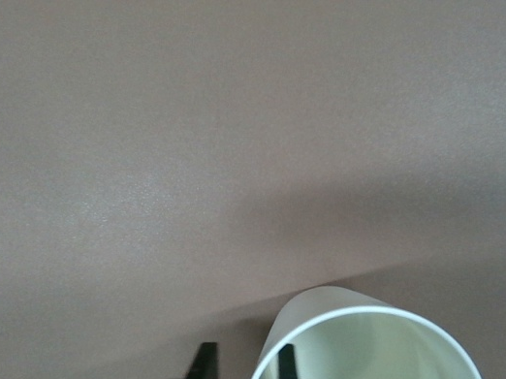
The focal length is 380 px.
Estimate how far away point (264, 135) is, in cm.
18.9
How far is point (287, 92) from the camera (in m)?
0.19
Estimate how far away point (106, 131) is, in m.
0.19
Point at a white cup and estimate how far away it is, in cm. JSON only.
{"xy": [362, 346], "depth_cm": 19.6}
